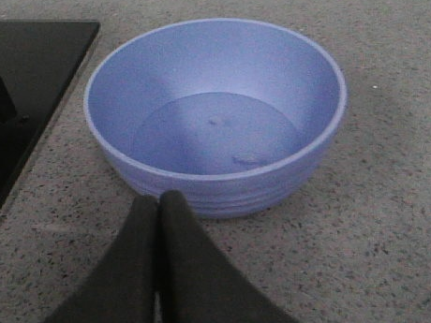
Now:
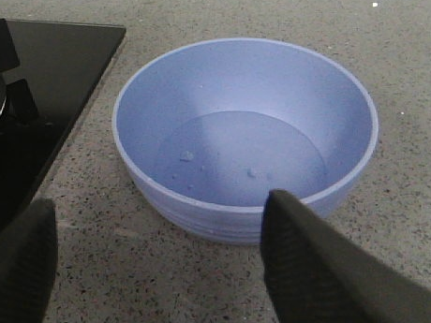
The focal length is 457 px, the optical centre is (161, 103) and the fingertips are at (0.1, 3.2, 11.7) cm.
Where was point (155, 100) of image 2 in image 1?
[128, 85]
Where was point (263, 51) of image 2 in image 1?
[232, 31]
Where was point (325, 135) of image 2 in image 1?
[297, 108]
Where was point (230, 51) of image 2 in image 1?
[199, 32]
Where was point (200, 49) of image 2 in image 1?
[170, 31]
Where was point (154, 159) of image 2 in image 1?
[131, 143]
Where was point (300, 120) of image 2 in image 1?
[273, 96]
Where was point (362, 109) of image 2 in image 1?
[330, 79]
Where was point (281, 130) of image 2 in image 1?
[256, 108]
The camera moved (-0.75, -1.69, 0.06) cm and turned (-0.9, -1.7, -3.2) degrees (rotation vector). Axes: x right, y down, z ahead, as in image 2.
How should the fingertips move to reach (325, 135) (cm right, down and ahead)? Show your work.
In image 1: (297, 108)
Lens distortion: small
Without the rotation = (297, 108) rotated by (0.9, 1.7, 3.2) degrees = (312, 109)
Parallax in y = 109 − 135 = -26 px
Pixels from centre = 109 − 103 = 6 px
Depth = (focal length × move down − pixels from centre × move ahead) ÷ parallax = (457 × (-1.69) − 6 × 0.06) ÷ (-26) = (-772.33 − 0.36) ÷ (-26) = -772.69 ÷ (-26) = 29.7 cm
Right of the camera = (x − centre x) × depth ÷ focal length = (325 − 161) × 29.7 ÷ 457 = 10.7 cm
Down from the camera = (y − centre y) × depth ÷ focal length = (135 − 103) × 29.7 ÷ 457 = 2.1 cm
From the fingertips = (right, down, depth) − fingertips = (10.7, 2.1, 29.7) − (0.1, 3.2, 11.7) = (10.6, -1.1, 18.0) cm
If I closed now, would that point be between the fingertips? no
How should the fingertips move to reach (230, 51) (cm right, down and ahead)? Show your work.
In image 1: (199, 32)
Lens distortion: small
Without the rotation = (199, 32) rotated by (0.9, 1.7, 3.2) degrees = (217, 27)
Parallax in y = 27 − 51 = -24 px
Pixels from centre = 27 − 103 = -76 px
Depth = (focal length × move down − pixels from centre × move ahead) ÷ parallax = (457 × (-1.69) − (-76) × 0.06) ÷ (-24) = (-772.33 − (-4.56)) ÷ (-24) = -767.77 ÷ (-24) = 32.0 cm
Right of the camera = (x − centre x) × depth ÷ focal length = (230 − 161) × 32.0 ÷ 457 = 4.8 cm
Down from the camera = (y − centre y) × depth ÷ focal length = (51 − 103) × 32.0 ÷ 457 = -3.6 cm
From the fingertips = (right, down, depth) − fingertips = (4.8, -3.6, 32.0) − (0.1, 3.2, 11.7) = (4.7, -6.8, 20.3) cm
If I closed now, would that point be between the fingertips? no
